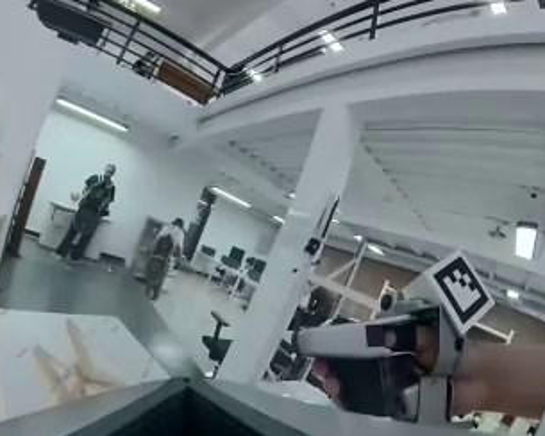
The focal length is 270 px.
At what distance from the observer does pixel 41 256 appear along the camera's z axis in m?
2.739

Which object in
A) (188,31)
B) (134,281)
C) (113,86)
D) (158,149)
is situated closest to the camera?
(113,86)

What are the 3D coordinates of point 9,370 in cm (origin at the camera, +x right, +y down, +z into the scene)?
(-50.5, 31.2, 31.8)

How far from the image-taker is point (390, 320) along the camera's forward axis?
23.6 cm

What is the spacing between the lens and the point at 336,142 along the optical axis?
1.979m

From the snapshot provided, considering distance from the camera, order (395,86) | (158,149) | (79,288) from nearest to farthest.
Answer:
(395,86) < (79,288) < (158,149)

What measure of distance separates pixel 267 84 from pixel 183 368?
2.811 m

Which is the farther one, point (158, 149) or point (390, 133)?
point (158, 149)

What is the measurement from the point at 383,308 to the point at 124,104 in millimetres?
3891

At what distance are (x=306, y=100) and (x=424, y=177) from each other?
182.2cm

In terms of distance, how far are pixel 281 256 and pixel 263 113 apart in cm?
153.8

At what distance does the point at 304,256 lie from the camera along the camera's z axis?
184.3 cm

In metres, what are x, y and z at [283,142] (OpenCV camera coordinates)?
(0.161, -0.987, 3.605)

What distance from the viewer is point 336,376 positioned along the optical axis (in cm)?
23.9

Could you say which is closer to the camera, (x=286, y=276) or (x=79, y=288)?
(x=286, y=276)

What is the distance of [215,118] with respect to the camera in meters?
3.543

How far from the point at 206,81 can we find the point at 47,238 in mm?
3502

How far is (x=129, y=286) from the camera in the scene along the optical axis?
3.459 m

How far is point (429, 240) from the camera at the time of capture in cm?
157.3

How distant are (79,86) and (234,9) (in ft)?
12.334

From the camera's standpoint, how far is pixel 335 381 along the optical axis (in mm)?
239

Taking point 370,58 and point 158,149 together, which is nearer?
point 370,58

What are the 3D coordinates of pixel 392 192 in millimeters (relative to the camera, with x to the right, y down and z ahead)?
(1672, -368, 3895)
